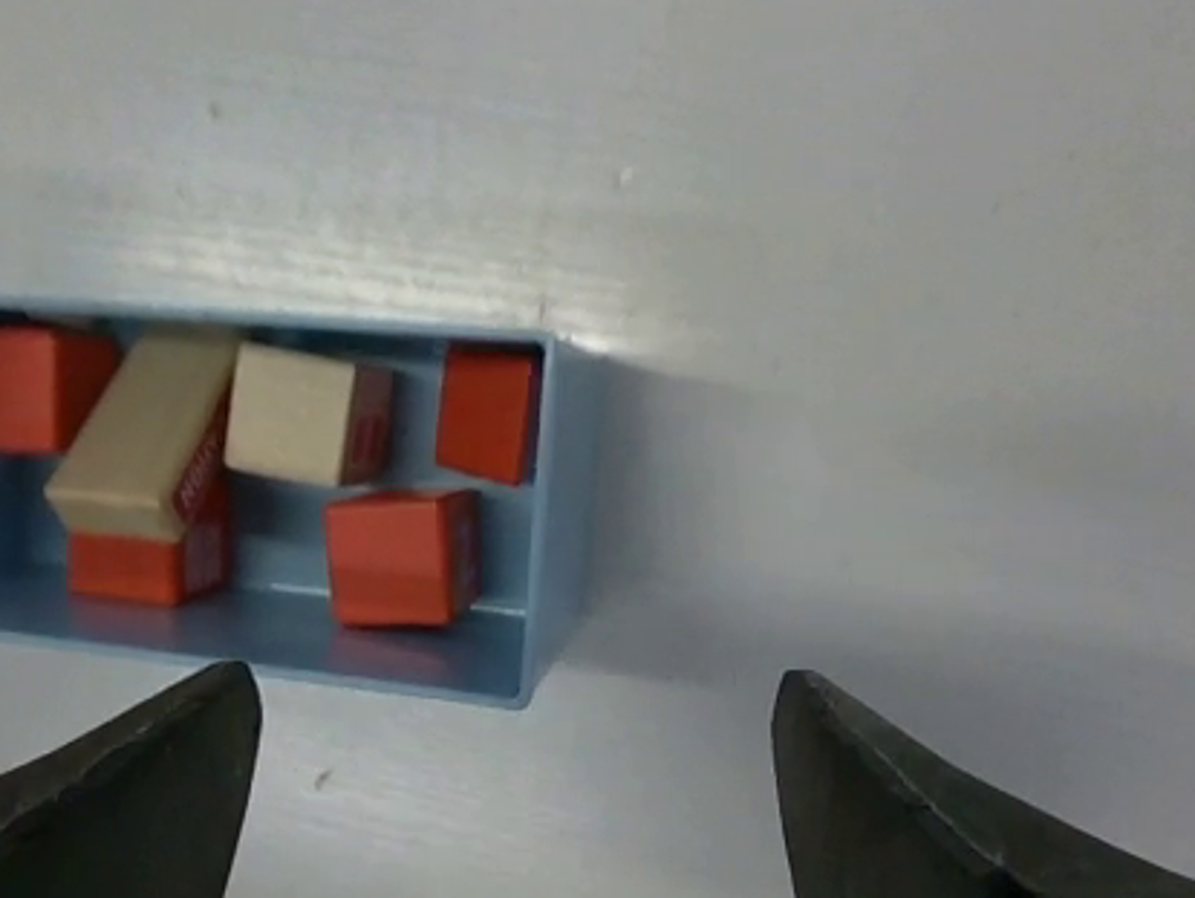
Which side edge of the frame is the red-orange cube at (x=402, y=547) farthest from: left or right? right
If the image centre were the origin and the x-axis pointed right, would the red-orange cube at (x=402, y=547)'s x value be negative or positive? negative
